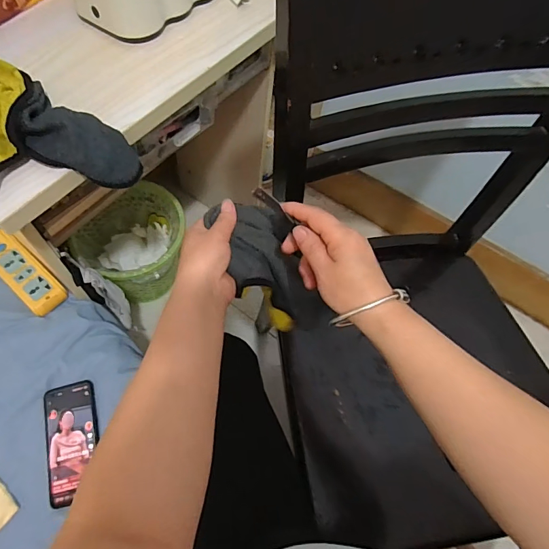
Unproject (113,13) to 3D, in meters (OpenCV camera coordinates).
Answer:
(-0.204, -0.331, 0.455)

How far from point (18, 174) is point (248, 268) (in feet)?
0.86

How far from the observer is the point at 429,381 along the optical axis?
324 millimetres

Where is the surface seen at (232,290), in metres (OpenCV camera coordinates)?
(-0.045, 0.015, 0.399)

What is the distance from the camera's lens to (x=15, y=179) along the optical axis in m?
0.37

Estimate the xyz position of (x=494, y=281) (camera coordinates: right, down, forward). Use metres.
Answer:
(0.591, 0.013, 1.191)

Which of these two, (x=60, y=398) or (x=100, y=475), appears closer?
(x=100, y=475)

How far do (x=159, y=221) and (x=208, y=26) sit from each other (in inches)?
24.49

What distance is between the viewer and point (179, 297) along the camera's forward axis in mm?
351

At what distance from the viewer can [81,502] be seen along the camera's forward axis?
26.0cm

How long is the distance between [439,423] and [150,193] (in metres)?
0.87

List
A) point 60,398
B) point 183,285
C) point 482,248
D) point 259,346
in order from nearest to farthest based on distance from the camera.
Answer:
1. point 183,285
2. point 60,398
3. point 259,346
4. point 482,248

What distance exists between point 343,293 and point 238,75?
1.469 ft

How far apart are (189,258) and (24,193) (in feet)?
0.62

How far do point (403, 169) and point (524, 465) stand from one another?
3.127ft

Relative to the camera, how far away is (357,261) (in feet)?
1.14

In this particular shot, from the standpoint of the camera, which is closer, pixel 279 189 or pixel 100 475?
pixel 100 475

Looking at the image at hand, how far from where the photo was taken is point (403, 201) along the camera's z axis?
1157 mm

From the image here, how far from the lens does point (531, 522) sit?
0.940 ft

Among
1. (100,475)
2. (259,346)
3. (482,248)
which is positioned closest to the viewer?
(100,475)

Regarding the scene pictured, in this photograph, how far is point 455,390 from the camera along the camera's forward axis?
12.46 inches

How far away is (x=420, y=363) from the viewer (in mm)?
327

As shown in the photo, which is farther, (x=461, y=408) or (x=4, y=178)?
(x=4, y=178)
